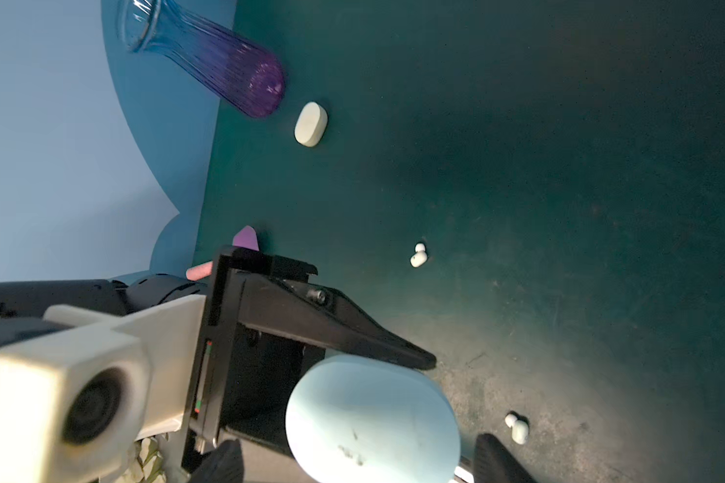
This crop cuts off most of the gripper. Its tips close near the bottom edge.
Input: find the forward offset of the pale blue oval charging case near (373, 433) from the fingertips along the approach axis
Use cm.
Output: 1.3 centimeters
